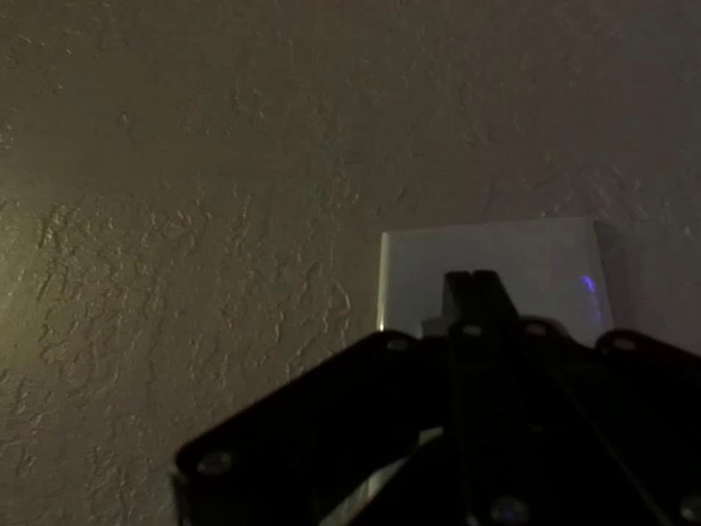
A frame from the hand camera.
Operator: Looking at this photo, is the point at column 668, row 133 or the point at column 295, row 51 farther from where the picture was taken?
Robot: the point at column 295, row 51
Operator: What depth does the camera see the point at column 4, row 185 at?
Robot: ~29.6 centimeters
Operator: Depth of the point at column 16, row 192 from the viewer?
Robot: ~29.1 centimeters
